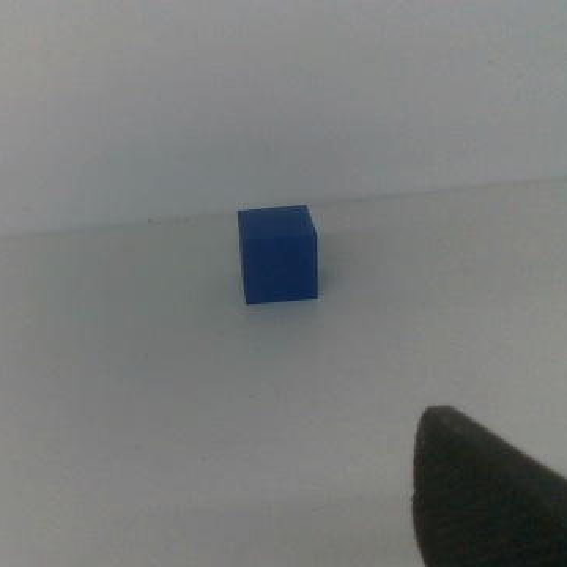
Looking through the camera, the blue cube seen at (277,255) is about 49.1cm away.
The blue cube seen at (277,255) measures 5.1cm across.
